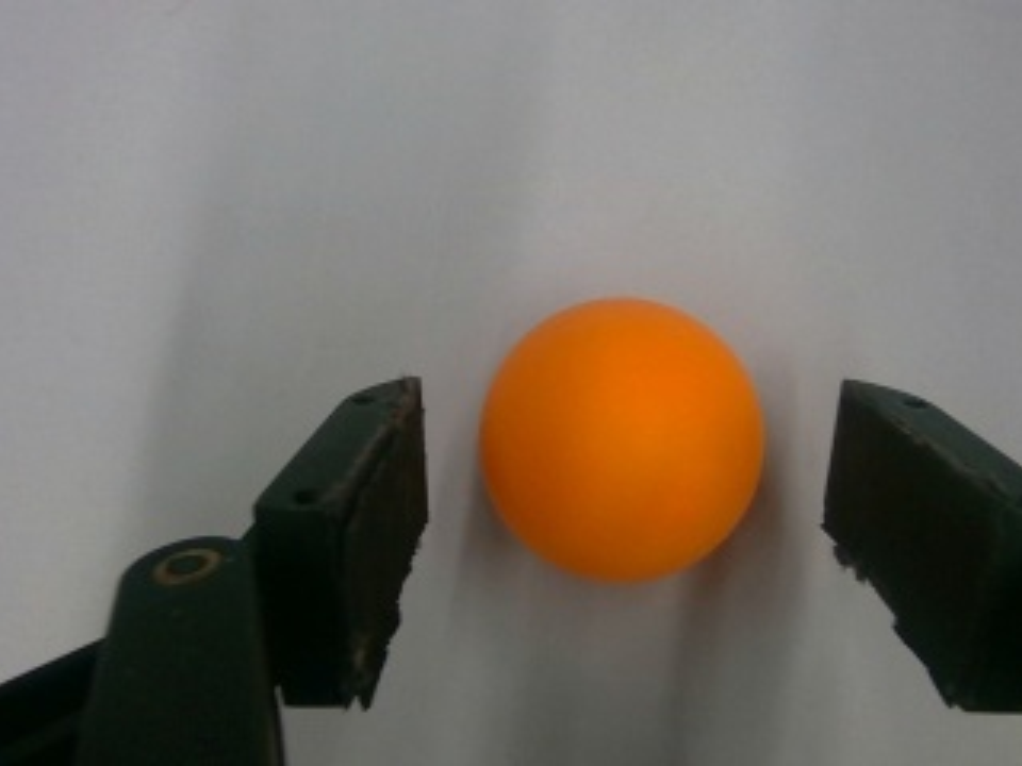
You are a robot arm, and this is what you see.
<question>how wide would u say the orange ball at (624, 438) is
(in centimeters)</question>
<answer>~3.9 cm</answer>
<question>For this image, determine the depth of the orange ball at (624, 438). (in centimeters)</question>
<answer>~8.5 cm</answer>
